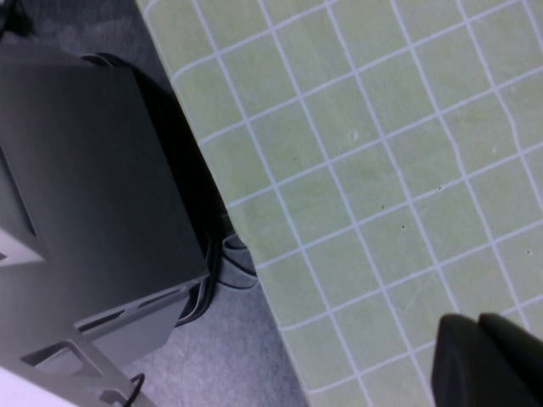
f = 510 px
What's the range from the camera to the green gridded mat located at (382, 170)?
a) 35.0 cm
b) 18.8 cm
a
What's the z-distance of the spot at pixel (448, 179) from the camera?
a) 62.9 cm
b) 19.5 cm
c) 112.9 cm
d) 35.1 cm
d
Work out which of the spot at pixel (29, 171) and the spot at pixel (533, 320) is closer to the camera.
a) the spot at pixel (29, 171)
b) the spot at pixel (533, 320)
b
From the camera's point of view, which is nearer: the spot at pixel (321, 197) or the spot at pixel (153, 256)?
a) the spot at pixel (321, 197)
b) the spot at pixel (153, 256)
a
Between the spot at pixel (321, 197) and the green gridded mat located at (382, 170), what's the distance?
a) 2.2 cm
b) 4.5 cm
c) 9.4 cm
d) 1.1 cm
b
I'd like the distance from the camera to the spot at pixel (478, 366).
a) 5.4 cm
b) 9.2 cm
c) 1.8 cm
d) 3.1 cm
b
Along the viewing direction, how far away is the spot at pixel (469, 239)?
a) 17.9 cm
b) 69.7 cm
c) 9.1 cm
d) 35.4 cm
d
